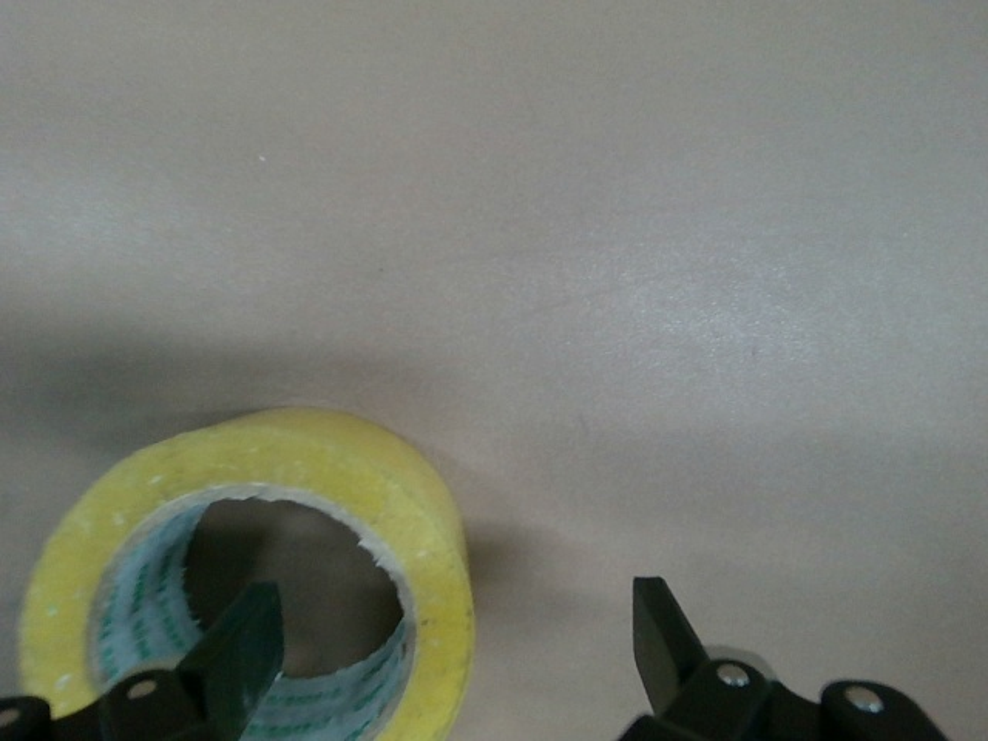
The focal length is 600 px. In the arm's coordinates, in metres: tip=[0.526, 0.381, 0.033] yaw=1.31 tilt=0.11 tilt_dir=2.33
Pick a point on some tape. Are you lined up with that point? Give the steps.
Tape: pixel (104, 616)
Going straight down, the gripper lands at: (458, 590)
Gap right in the image ~ -0.088 m
Gap up in the image ~ 0.001 m
Image right, in the arm's axes = (cos(yaw), sin(yaw)) = (cos(1.31), sin(1.31)) = (0.258, 0.966)
Image up, in the arm's axes = (-sin(yaw), cos(yaw)) = (-0.966, 0.258)
Move = gap right * image right + gap up * image up = -0.088 * (0.258, 0.966) + 0.001 * (-0.966, 0.258) = (-0.024, -0.085) m
Goal = tip + move = (0.526, 0.381) + (-0.024, -0.085) = (0.502, 0.296) m
Distance to move = sqrt((-0.024)**2 + (-0.085)**2) = 0.088 m
Lined up (within 0.02 m)? 0.088 >= 0.02, so no
